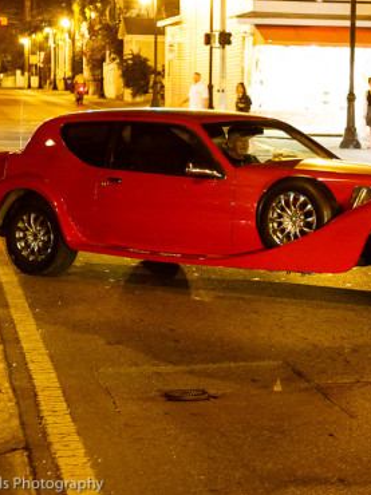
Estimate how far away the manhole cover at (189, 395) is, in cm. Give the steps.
Edges: (161, 396), (210, 394)
Real size ~ 27.8 cm
Size in pixels = sqrt((210 - 161)**2 + (396 - 394)**2) = 49 px
Focal length ~ 1190 px
Depth = focal length * real size / size in pixels = 1190 * 27.8 / 49 = 675.1 cm
